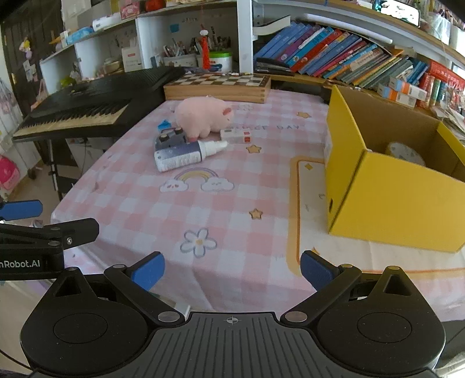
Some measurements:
How wide is the bottle where the fingers would close on it?
1. 3 cm
2. 6 cm
3. 11 cm
4. 2 cm
1. 3 cm
Could you estimate how far the bottle is from the camera?
1. 31 cm
2. 20 cm
3. 13 cm
4. 47 cm
1. 31 cm
